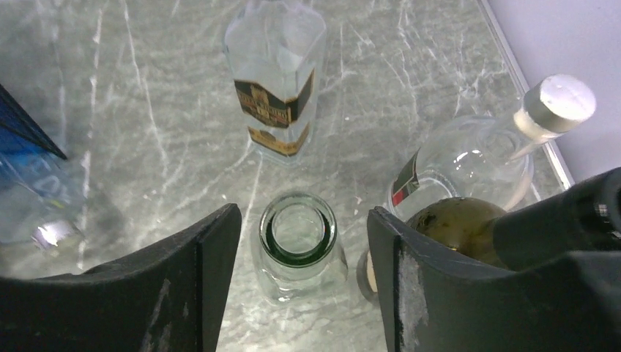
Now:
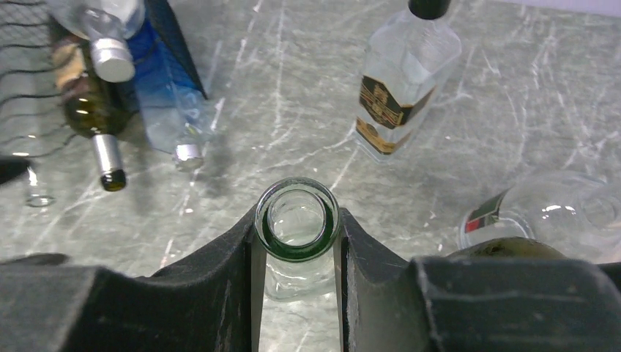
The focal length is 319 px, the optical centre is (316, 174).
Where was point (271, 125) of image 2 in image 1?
[158, 165]
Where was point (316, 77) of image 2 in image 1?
[192, 97]
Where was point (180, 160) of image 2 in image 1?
[47, 244]
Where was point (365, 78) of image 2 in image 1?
[236, 83]
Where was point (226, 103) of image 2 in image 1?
[94, 157]
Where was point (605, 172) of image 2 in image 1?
[487, 107]
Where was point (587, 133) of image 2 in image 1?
[462, 77]
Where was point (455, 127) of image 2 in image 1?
[350, 107]
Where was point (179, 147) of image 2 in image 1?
[40, 229]
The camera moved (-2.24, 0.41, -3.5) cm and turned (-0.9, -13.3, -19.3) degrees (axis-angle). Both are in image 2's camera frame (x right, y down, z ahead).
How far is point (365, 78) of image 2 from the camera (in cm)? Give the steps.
Same point in image 1: (236, 83)
Lens distortion: small
Without the rotation = (236, 83) rotated by (0.9, 13.3, 19.3) degrees = (345, 71)
Parallax in x = 345 - 365 = -20 px
Pixels from centre = 345 - 316 = 29 px
Depth = (focal length * move right - pixels from centre * move ahead) / parallax = (319 * (-2.24) - 29 * (-3.5)) / (-20) = (-714.56 - (-101.5)) / (-20) = -613.06 / (-20) = 30.7 cm
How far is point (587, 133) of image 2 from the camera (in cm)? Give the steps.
Same point in image 1: (462, 77)
Lens distortion: small
Without the rotation = (462, 77) rotated by (0.9, 13.3, 19.3) degrees = (595, 132)
Parallax in x = 595 - 587 = 8 px, too small to triangulate
Depth by eye: about 44.0 cm
